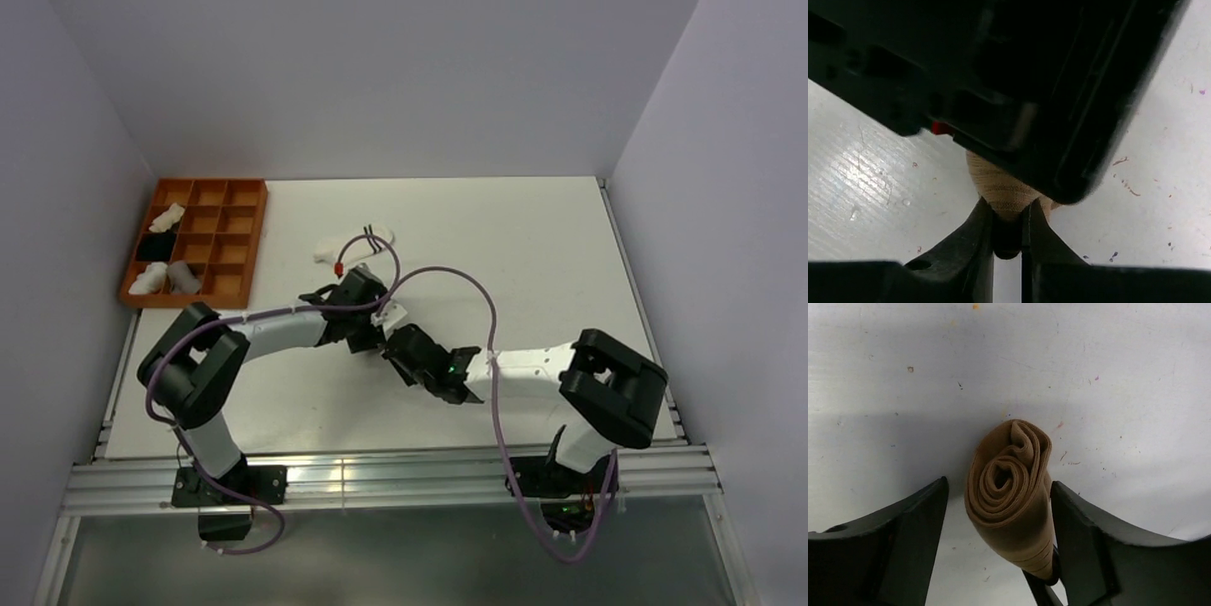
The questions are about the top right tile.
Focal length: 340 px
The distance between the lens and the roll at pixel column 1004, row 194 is 0.126 m.
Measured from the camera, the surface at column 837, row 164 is 0.165 m away.
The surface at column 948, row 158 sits 0.169 m from the camera.
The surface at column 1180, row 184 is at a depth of 0.180 m.
